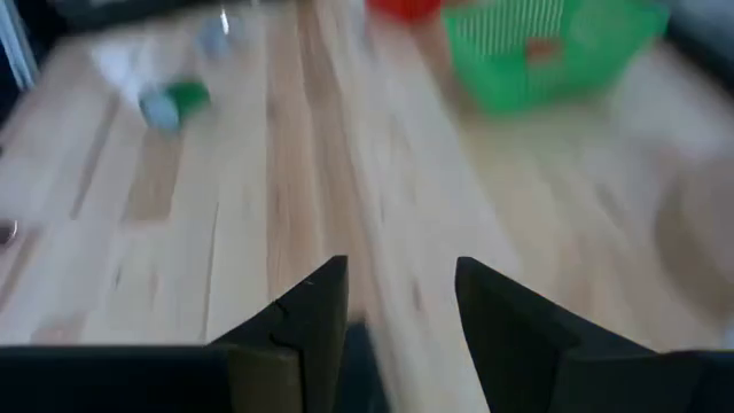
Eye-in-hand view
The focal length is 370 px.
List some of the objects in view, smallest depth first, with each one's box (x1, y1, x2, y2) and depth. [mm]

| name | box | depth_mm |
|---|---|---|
| green plastic basket | [442, 0, 667, 112] | 358 |
| green cylindrical container | [139, 79, 211, 132] | 381 |

